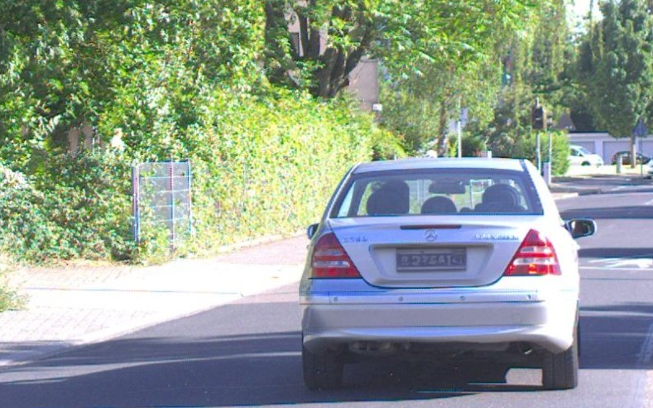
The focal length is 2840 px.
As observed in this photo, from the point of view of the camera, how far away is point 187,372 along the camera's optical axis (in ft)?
69.1

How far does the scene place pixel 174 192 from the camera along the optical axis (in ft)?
126

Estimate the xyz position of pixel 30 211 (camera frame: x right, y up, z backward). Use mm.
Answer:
(-3830, -101, -36542)

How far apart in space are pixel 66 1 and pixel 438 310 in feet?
64.0

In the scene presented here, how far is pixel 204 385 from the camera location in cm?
1965

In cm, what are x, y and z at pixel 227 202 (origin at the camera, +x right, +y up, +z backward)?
(-149, 3, -4242)

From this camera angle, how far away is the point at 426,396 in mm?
17986

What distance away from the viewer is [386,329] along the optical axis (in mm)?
16171

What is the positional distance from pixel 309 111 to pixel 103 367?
31697 millimetres

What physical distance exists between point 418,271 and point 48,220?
2137cm

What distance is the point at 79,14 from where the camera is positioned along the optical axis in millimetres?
35016

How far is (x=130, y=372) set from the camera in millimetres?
21411

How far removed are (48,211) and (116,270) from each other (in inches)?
48.9

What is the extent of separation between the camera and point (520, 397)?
17668mm

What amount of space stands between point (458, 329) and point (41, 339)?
10.3 m

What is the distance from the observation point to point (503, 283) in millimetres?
16093

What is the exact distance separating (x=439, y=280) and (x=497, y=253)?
37cm

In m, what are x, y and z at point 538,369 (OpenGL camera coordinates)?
(1.26, -0.98, -16.91)
